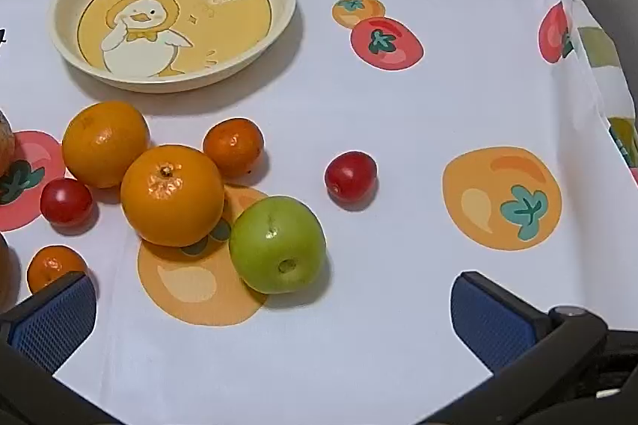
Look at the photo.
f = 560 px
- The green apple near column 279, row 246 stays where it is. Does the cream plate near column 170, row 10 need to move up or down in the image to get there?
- Down
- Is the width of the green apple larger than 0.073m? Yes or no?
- No
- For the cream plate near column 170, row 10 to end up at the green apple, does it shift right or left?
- Right
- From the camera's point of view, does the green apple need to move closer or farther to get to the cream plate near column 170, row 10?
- Farther
